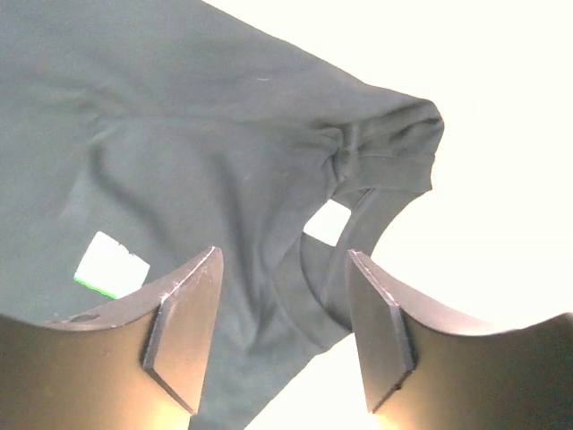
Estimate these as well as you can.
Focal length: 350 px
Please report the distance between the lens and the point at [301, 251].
About 11 in from the camera.
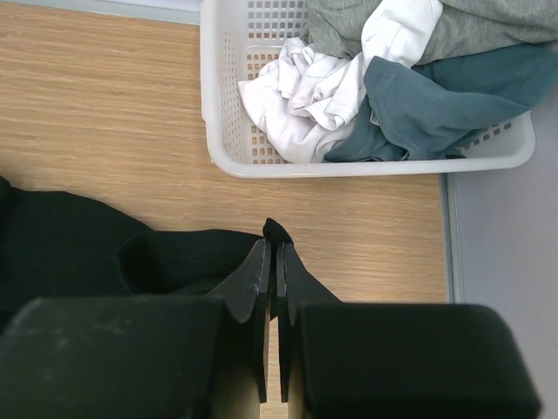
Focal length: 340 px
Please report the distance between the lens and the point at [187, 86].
About 18 in from the camera.
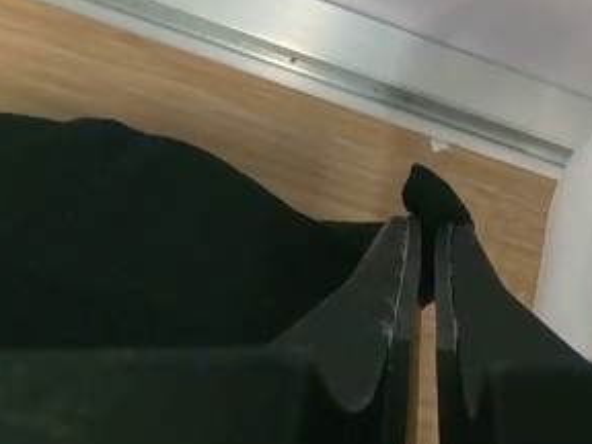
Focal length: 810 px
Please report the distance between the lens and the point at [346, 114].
About 11 in from the camera.
